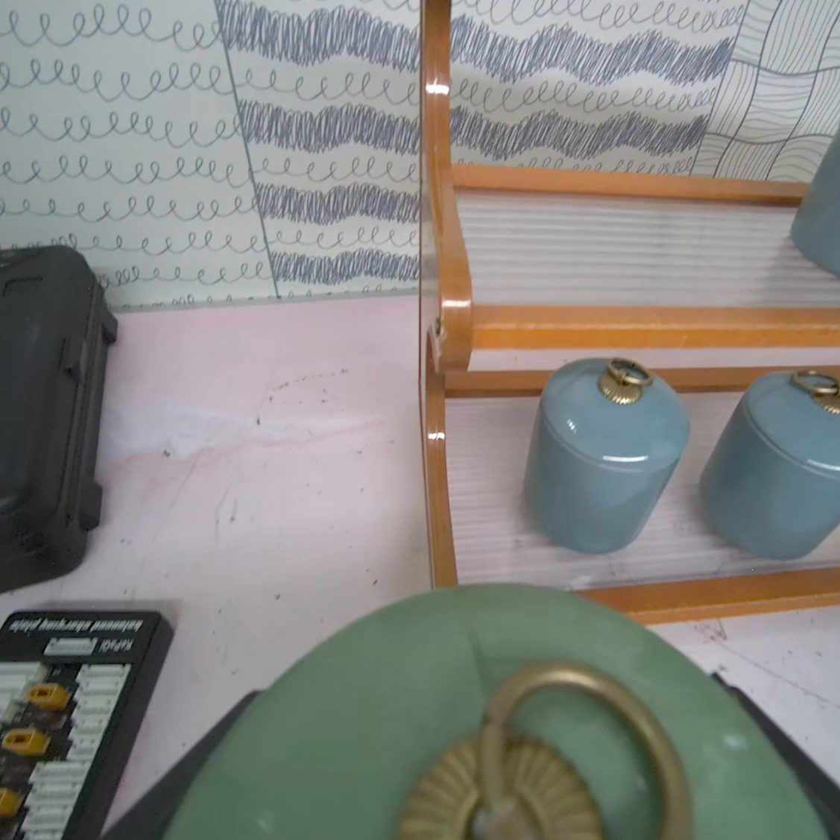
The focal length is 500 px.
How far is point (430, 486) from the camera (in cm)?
27.4
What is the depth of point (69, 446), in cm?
26.6
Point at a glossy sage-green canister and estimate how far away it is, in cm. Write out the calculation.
Pixel: (613, 420)
Endpoints: (535, 426), (665, 484)
Span in the image = √((665 − 535)² + (484 − 426)²) = 142 px
Physical span ≈ 6.9 cm
Depth = focal length × physical span ÷ span in the image = 500 × 6.9 ÷ 142 = 24.3 cm
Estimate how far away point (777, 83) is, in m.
0.470
